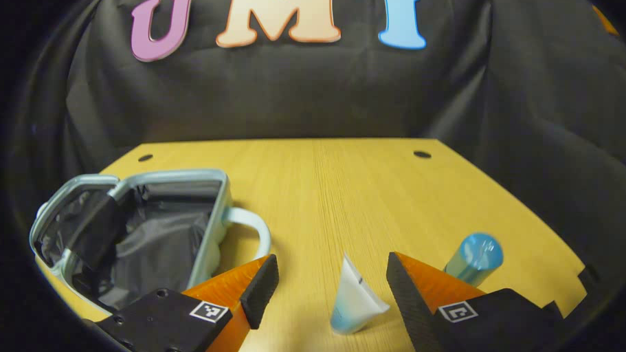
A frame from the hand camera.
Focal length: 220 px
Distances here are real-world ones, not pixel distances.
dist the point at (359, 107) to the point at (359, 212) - 0.420 metres
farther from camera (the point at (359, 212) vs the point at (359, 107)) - The point at (359, 107)
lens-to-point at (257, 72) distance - 0.554 metres
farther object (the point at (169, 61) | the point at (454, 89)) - The point at (454, 89)
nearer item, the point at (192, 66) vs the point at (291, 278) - The point at (291, 278)
